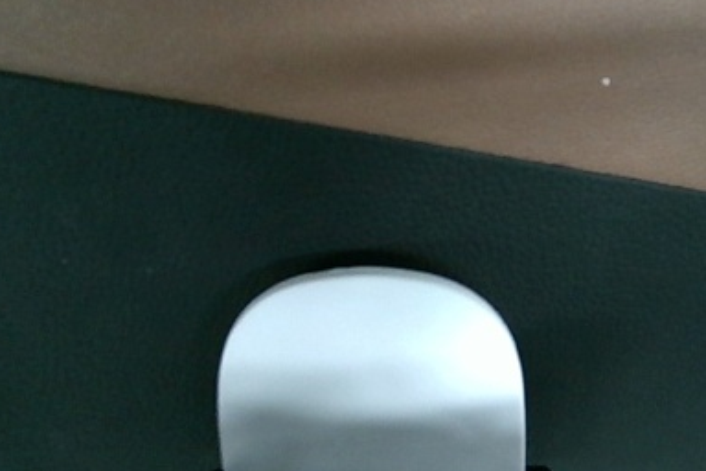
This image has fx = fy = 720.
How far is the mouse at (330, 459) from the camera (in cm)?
14.0
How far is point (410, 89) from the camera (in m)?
0.121
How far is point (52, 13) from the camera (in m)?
0.109
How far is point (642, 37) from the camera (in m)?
0.121
